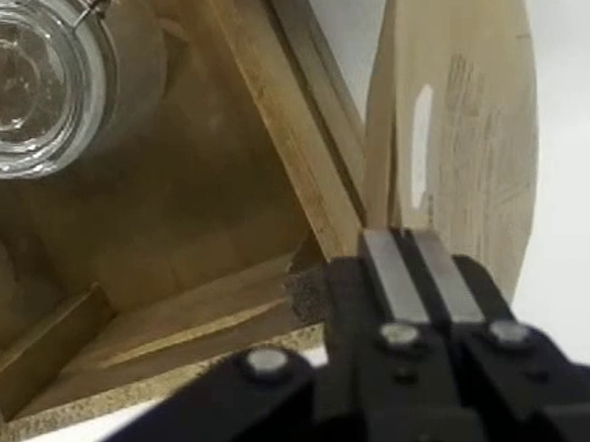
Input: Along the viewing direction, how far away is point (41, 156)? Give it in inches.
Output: 16.8
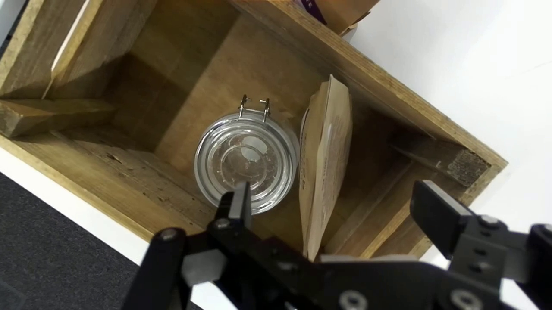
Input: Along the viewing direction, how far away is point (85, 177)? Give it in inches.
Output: 10.0
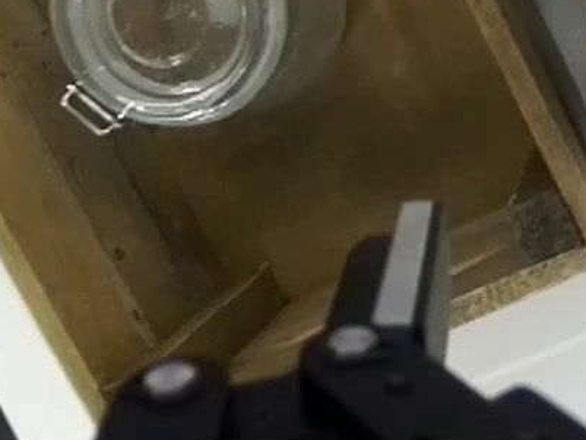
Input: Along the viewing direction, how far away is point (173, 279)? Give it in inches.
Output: 20.1
